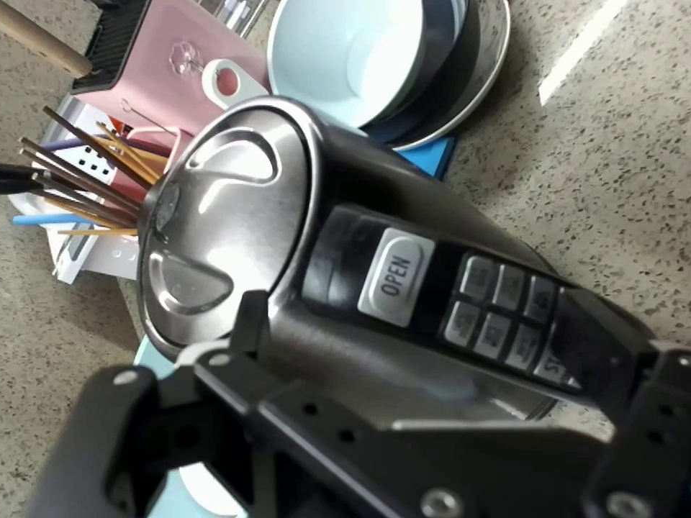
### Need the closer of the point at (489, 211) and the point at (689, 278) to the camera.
the point at (689, 278)

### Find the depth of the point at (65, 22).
0.711 m

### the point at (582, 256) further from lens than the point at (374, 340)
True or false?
true

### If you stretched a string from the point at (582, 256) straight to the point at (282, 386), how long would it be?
0.316 m

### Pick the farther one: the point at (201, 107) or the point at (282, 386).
the point at (201, 107)

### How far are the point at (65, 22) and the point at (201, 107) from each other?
0.448 m

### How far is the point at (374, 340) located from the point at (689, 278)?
0.244 m

